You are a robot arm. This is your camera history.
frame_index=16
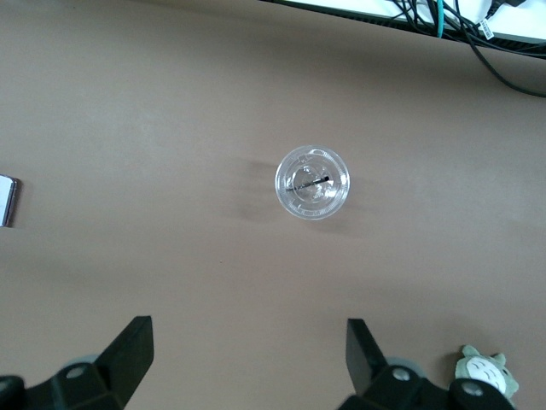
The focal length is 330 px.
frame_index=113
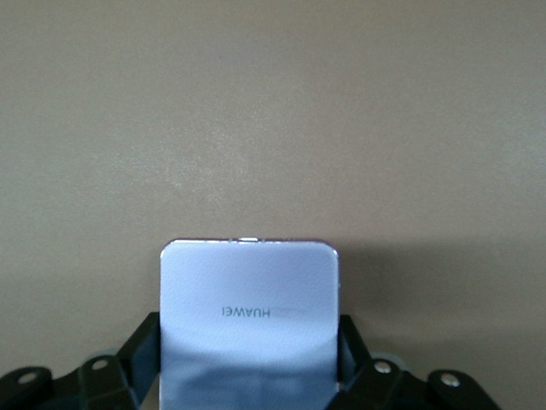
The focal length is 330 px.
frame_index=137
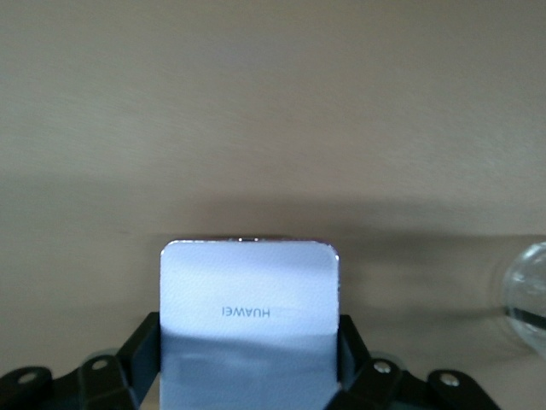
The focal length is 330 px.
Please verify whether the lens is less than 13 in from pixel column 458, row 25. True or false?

true

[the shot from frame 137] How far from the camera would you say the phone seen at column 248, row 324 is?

5.4 in

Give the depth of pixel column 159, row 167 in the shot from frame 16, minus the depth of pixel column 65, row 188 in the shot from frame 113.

16.4 in

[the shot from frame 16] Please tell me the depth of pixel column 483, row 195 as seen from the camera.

22.6 in

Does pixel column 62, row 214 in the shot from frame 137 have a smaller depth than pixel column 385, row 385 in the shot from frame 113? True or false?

false

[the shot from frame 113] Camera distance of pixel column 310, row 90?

6.1 in

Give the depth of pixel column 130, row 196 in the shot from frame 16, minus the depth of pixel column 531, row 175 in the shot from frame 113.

16.8 in

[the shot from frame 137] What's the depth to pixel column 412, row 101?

6.4 in

